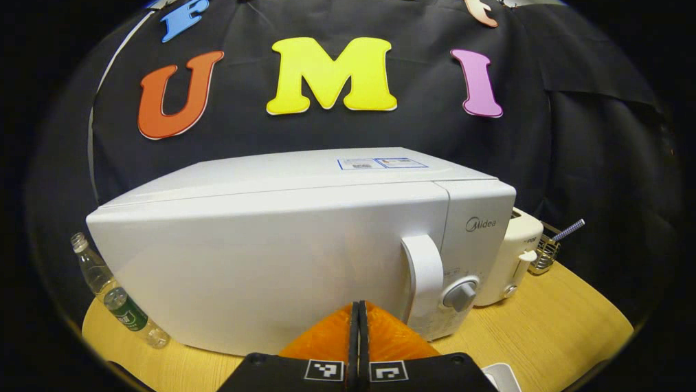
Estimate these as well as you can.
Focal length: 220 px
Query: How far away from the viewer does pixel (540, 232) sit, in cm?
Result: 21.5 centimeters
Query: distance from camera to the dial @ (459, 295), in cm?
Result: 15.3 centimeters
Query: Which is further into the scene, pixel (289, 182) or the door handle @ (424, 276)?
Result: pixel (289, 182)
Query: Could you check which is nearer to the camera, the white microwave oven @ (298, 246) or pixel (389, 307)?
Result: the white microwave oven @ (298, 246)
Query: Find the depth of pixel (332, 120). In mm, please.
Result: 532 millimeters
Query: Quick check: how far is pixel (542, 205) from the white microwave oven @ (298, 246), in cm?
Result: 97.6 centimeters
